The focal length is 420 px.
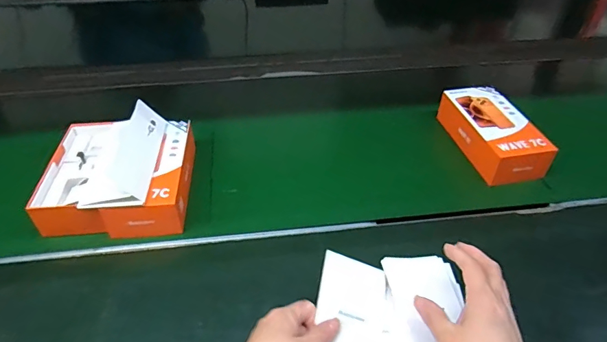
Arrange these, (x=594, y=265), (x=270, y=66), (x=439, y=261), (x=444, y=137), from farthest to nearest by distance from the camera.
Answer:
1. (x=270, y=66)
2. (x=444, y=137)
3. (x=594, y=265)
4. (x=439, y=261)

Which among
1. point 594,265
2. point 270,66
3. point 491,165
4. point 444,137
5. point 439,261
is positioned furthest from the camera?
point 270,66

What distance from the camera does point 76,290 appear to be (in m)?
0.488

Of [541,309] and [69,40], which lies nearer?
[541,309]

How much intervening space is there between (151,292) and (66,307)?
94mm

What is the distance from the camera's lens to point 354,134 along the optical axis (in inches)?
27.29

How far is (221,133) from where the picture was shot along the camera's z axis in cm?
71.2

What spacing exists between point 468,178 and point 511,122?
0.112 m

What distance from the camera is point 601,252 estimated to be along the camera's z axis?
52.3cm

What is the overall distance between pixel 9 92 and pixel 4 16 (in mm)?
604

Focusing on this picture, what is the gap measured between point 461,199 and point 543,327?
7.81 inches

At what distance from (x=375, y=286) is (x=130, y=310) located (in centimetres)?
26.9

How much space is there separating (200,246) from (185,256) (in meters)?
0.022

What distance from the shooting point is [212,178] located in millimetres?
627

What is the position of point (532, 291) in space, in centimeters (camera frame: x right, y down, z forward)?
(26.7, 14.1, 49.1)

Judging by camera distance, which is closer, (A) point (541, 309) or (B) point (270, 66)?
(A) point (541, 309)

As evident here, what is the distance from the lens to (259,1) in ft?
4.077

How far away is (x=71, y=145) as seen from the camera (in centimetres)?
62.2

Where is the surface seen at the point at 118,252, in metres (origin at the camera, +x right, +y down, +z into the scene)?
(-0.234, 0.103, 0.533)

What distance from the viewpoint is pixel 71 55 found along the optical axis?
137.7cm

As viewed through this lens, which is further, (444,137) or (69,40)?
(69,40)

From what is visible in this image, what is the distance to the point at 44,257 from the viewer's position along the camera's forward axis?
0.526 metres

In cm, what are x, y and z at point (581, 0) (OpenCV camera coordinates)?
(87.1, -53.4, 131.6)
